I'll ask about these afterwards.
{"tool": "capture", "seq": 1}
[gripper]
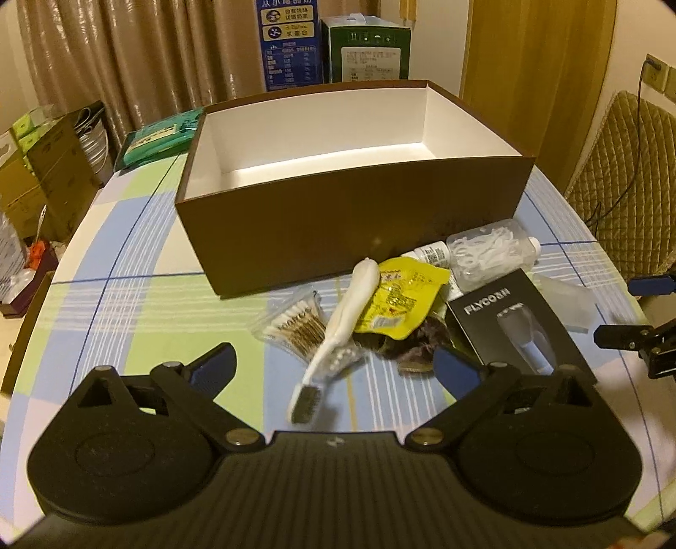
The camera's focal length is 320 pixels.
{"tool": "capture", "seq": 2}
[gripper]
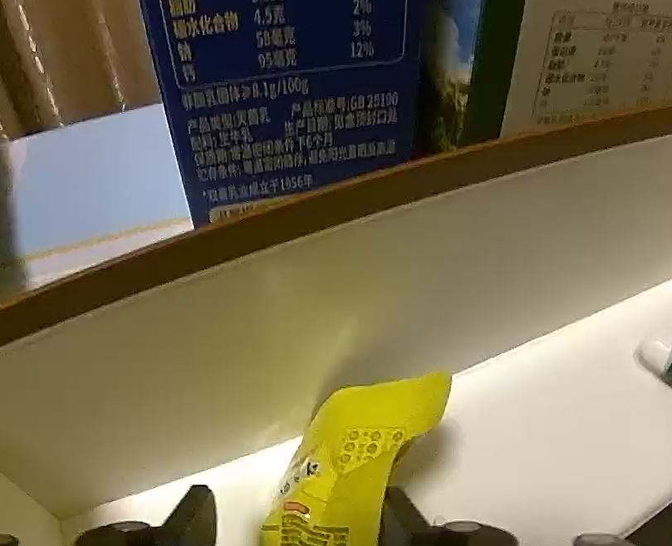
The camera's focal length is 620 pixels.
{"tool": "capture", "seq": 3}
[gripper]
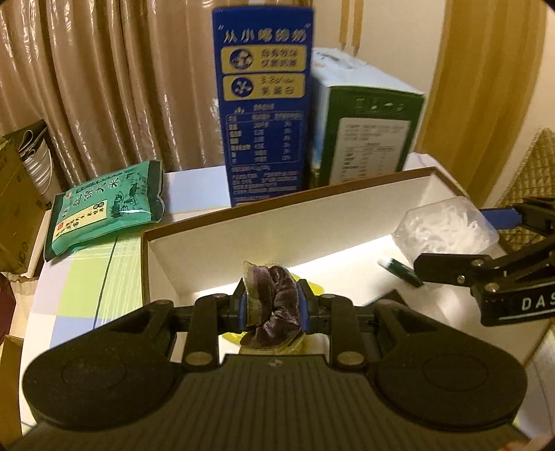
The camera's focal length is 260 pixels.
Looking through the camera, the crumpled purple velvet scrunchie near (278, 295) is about 135 mm away.
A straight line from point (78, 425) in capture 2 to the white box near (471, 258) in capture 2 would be 126 mm long.
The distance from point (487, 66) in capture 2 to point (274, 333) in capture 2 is 117 mm.
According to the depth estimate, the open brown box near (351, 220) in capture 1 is 264 mm from the camera.
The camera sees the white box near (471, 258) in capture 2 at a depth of 185 mm.
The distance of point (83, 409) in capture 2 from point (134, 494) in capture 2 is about 64 mm.
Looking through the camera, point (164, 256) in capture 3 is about 220 mm away.
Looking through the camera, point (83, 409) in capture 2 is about 158 mm away.
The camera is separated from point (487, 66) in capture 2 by 202 mm.
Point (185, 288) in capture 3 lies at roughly 266 mm from the camera.
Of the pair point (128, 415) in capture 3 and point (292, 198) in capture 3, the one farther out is point (292, 198) in capture 3.
